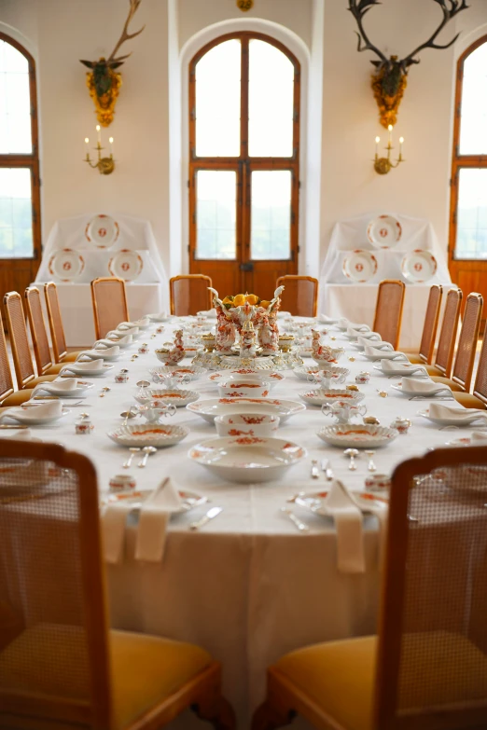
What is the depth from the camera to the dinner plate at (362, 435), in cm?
208.6
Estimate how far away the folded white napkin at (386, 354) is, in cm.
364.1
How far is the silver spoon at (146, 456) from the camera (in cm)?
195.7
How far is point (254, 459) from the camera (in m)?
1.849
